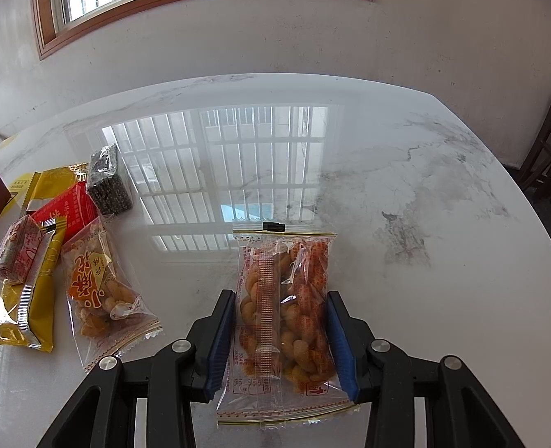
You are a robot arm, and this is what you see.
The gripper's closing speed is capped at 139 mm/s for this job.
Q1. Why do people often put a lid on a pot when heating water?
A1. A lid keeps the heat in, so the water boils sooner.

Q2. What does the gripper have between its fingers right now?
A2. It has a clear packet of brown, nut-like snacks between its fingers.

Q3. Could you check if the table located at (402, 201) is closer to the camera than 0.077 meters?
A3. No.

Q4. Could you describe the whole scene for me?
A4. A glossy white table with grey marbling and rounded corners fills most of the view, and a bright window is reflected in its surface. Several snack packs in yellow, red, dark and clear wrappers lie on the left, while a black gripper is at a clear packet of nut-like snacks near the front. Behind the table is a plain pale wall with part of a wood-framed window at the upper left.

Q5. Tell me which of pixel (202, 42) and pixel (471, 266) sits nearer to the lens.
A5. Pixel (471, 266).

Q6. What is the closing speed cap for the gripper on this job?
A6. The closing speed is capped at 139 mm/s.

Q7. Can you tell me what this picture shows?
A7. A black two-fingered gripper is at a clear packet of brown nut-like snacks on a glossy pale table, with more packaged snacks off to the left.

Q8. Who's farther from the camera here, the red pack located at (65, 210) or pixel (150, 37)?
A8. Pixel (150, 37).

